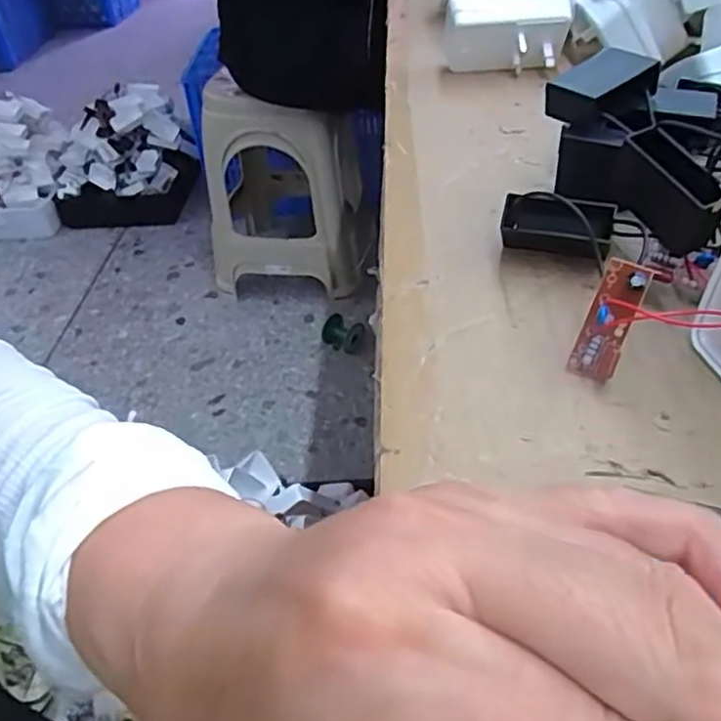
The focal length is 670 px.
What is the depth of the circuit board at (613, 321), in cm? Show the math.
Edges: (632, 262), (585, 378)
True span ≈ 4.7 cm
Span in pixels = √((632 - 585)² + (378 - 262)²) = 125 px
Depth = focal length × true span / span in pixels = 670 × 4.7 / 125 = 25.2 cm
